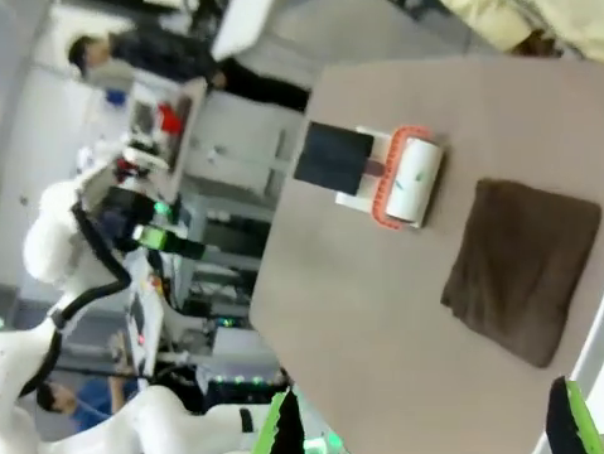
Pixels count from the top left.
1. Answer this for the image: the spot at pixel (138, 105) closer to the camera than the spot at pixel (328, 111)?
nope
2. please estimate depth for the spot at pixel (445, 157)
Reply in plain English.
Estimated at 57.6 cm.
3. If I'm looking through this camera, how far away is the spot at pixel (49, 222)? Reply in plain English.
64.5 cm.
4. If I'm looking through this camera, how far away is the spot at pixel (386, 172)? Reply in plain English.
57.1 cm or so.
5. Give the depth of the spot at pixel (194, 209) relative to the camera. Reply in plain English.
That's 216.2 cm.
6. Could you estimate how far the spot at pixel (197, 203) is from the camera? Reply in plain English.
Close to 217.1 cm.
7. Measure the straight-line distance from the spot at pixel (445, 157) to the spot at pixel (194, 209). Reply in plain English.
173.3 cm
